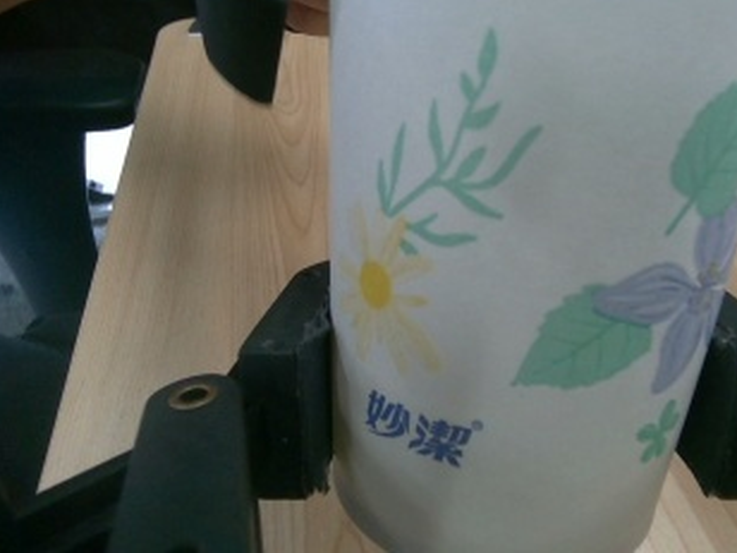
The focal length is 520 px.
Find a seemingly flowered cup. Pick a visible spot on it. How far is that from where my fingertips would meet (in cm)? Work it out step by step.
Where the fingertips would meet: at (487, 305), depth ≈ 11.2 cm
Seemingly flowered cup: at (553, 104), depth ≈ 5.1 cm
Forward = object depth - fingertip depth = 5.1 - 11.2 = -6.1 cm
Right of the fingertips ≈ 0.2 cm
Down from the fingertips ≈ -2.4 cm
Total distance = √(forward² + right² + down²) = √((-6.1)² + 0.2² + (-2.4)²) = 6.6 cm
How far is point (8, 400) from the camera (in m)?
0.256
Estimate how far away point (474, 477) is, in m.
0.069
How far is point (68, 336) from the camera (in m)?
0.324
